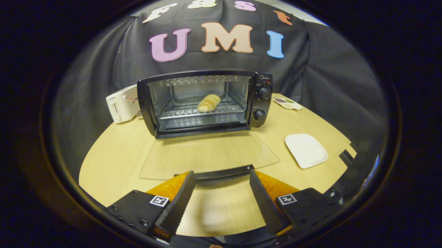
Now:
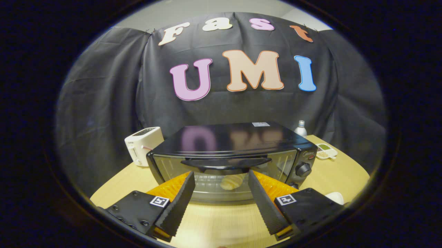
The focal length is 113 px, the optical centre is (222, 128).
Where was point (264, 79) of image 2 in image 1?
[236, 44]
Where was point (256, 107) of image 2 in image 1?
[225, 66]
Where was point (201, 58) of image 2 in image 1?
[181, 28]
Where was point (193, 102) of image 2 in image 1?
[168, 62]
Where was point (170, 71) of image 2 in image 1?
[150, 40]
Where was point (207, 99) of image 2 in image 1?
[182, 59]
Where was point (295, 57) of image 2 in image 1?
[267, 31]
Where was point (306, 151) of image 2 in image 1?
[262, 76]
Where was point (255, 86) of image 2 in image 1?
[226, 49]
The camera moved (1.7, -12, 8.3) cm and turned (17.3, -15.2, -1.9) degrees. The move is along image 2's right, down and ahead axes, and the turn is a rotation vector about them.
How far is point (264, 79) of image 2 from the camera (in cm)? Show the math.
In image 1: (236, 44)
Lens distortion: too large to triangulate
Depth ≈ 58.7 cm
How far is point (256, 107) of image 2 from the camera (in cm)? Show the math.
In image 1: (225, 66)
Lens distortion: too large to triangulate
Depth ≈ 65.3 cm
